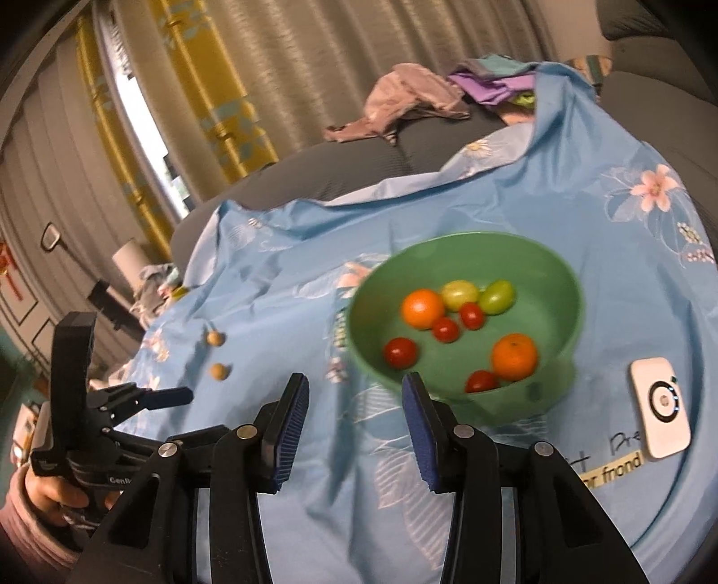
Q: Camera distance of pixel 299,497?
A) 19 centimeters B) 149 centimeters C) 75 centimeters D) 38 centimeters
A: A
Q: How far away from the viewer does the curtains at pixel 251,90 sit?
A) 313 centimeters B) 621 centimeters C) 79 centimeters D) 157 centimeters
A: C
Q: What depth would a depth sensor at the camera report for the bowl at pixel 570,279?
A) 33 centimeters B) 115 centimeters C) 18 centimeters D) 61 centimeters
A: C
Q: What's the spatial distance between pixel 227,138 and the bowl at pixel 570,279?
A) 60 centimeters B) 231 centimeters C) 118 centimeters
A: C
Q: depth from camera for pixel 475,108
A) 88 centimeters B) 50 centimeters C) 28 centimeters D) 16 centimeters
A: B
